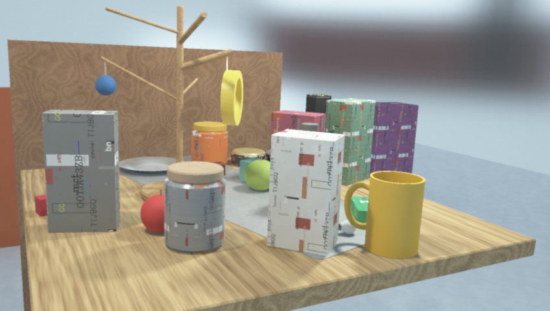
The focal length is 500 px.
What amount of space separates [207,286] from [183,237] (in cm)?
10.5

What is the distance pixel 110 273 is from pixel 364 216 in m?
0.408

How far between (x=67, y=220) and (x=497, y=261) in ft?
2.139

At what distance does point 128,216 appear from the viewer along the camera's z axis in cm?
82.2

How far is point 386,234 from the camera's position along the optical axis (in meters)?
0.687

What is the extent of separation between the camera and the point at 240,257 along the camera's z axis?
2.207ft

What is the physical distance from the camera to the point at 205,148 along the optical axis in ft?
3.860

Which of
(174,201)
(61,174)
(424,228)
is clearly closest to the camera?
(174,201)

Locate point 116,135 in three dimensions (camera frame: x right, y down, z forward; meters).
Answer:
(-0.237, -0.030, 0.741)

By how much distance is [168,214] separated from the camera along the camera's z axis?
2.222 ft

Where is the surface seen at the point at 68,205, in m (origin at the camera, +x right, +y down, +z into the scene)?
(-0.304, 0.073, 0.729)

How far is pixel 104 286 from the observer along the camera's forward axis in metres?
0.575

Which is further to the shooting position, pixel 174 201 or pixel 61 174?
pixel 61 174

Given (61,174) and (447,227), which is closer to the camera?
(61,174)

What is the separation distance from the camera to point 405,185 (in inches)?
26.36

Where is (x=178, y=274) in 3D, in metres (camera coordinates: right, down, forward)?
(-0.119, 0.147, 0.614)

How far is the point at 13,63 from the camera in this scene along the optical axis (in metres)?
1.194

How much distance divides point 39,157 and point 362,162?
2.651ft

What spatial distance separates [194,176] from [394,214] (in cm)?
27.6

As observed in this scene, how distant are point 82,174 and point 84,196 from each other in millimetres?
33

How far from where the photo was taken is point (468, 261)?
0.728 m

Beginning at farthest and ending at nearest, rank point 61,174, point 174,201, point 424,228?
point 424,228, point 61,174, point 174,201
